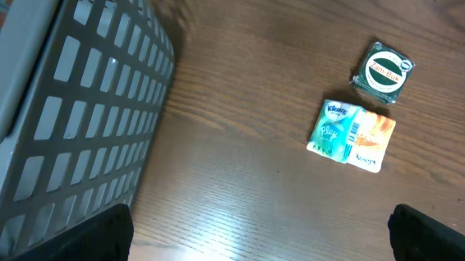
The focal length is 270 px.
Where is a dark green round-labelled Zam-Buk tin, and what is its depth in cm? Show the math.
Pixel: (386, 67)
Edges: (371, 94), (395, 52)
Apparent size = √((395 − 371)² + (94 − 52)²) = 48 px
True size ≈ 6.7 cm
Distance from the camera = focal length × true size ÷ apparent size = 270 × 6.7 ÷ 48 = 37.7 cm
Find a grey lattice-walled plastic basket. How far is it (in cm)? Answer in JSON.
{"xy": [84, 63], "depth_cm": 17.1}
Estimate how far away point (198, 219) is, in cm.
37.9
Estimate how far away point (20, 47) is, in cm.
12.9
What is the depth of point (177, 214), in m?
0.38
